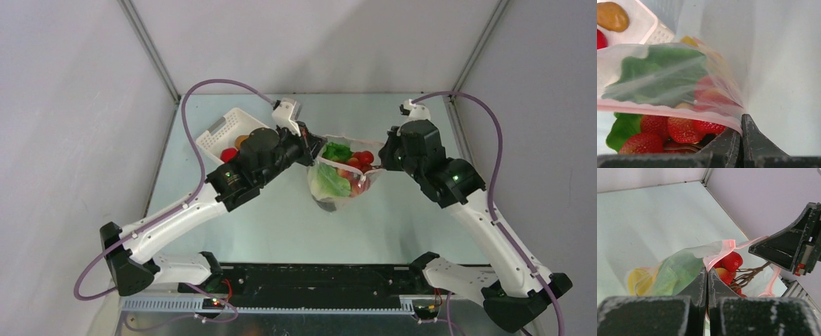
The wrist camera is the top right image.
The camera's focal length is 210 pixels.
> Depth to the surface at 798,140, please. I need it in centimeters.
around 37.7cm
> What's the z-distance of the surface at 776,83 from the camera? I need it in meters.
around 0.412m
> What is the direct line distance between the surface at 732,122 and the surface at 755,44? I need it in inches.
around 13.7in
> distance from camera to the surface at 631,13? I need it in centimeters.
around 58.3cm
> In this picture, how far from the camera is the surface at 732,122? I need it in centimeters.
around 12.3cm
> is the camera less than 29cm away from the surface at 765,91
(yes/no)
no
